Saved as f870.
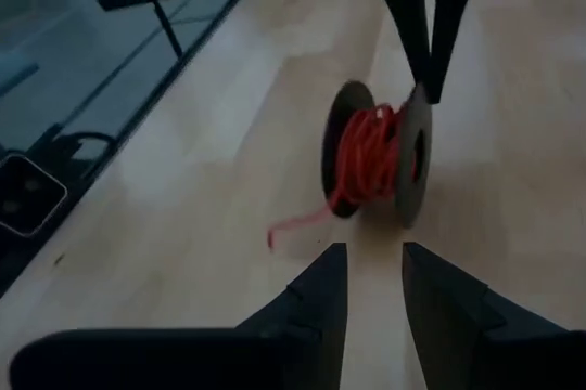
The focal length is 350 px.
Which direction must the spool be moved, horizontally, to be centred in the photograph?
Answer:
left
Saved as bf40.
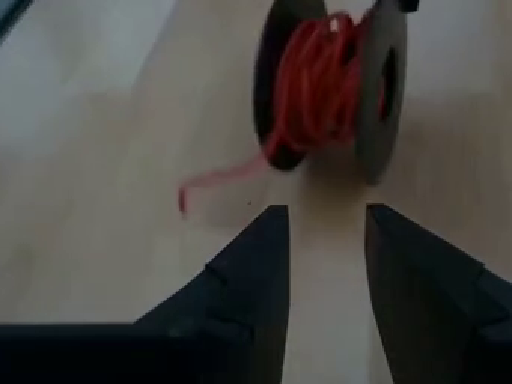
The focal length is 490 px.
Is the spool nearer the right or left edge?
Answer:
right
